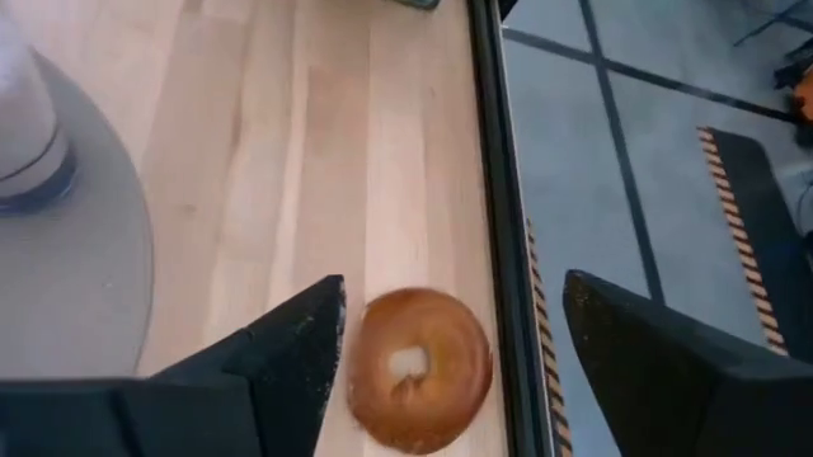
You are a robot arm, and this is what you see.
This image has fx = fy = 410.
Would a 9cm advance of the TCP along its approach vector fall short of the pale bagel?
Yes.
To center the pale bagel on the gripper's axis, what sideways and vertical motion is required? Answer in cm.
Left by 0.3cm, then down by 11.7cm.
